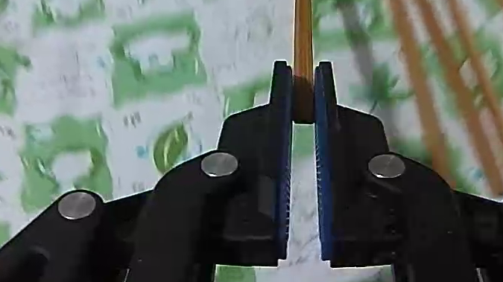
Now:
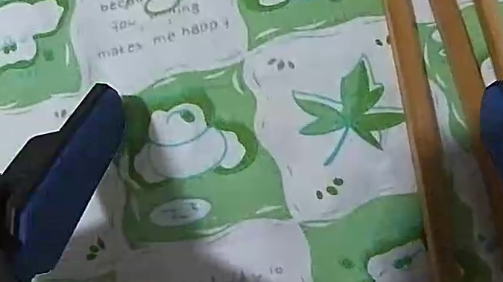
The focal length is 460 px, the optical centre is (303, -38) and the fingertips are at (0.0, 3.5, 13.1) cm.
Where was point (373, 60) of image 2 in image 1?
[392, 63]
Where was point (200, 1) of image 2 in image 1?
[284, 31]
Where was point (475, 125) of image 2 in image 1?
[458, 102]
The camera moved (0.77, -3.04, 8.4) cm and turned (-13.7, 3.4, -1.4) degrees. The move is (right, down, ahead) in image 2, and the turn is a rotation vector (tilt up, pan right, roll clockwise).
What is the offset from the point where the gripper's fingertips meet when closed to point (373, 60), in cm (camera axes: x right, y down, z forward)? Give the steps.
Match in image 1: (392, 63)
Lens distortion: small
Corrected for the turn = (392, 63) rotated by (13.7, -3.4, 1.4) degrees = (361, -47)
Parallax in y = -47 - 60 = -107 px
Pixels from centre = -47 - (-38) = -9 px
Depth = (focal length × move down - pixels from centre × move ahead) / parallax = (460 × (-3.04) - (-9) × 8.4) / (-107) = (-1398.4 - (-75.6)) / (-107) = -1322.8 / (-107) = 12.4 cm
Right of the camera = (x - centre x) × depth / focal length = (373 - 303) × 12.4 / 460 = 1.9 cm
Down from the camera = (y - centre y) × depth / focal length = (60 - (-38)) × 12.4 / 460 = 2.6 cm
From the fingertips = (right, down, depth) - fingertips = (1.9, 2.6, 12.4) - (0.0, 3.5, 13.1) = (1.9, -0.9, -0.7) cm
Between the fingers? yes
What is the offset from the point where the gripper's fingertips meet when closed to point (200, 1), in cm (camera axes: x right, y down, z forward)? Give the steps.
Match in image 1: (284, 31)
Lens distortion: small
Corrected for the turn = (284, 31) rotated by (13.7, -3.4, 1.4) degrees = (256, -80)
Parallax in y = -80 - 1 = -81 px
Pixels from centre = -80 - (-38) = -42 px
Depth = (focal length × move down - pixels from centre × move ahead) / parallax = (460 × (-3.04) - (-42) × 8.4) / (-81) = (-1398.4 - (-352.8)) / (-81) = -1045.6 / (-81) = 12.9 cm
Right of the camera = (x - centre x) × depth / focal length = (200 - 303) × 12.9 / 460 = -2.9 cm
Down from the camera = (y - centre y) × depth / focal length = (1 - (-38)) × 12.9 / 460 = 1.1 cm
From the fingertips = (right, down, depth) - fingertips = (-2.9, 1.1, 12.9) - (0.0, 3.5, 13.1) = (-2.9, -2.4, -0.2) cm
Between the fingers? no
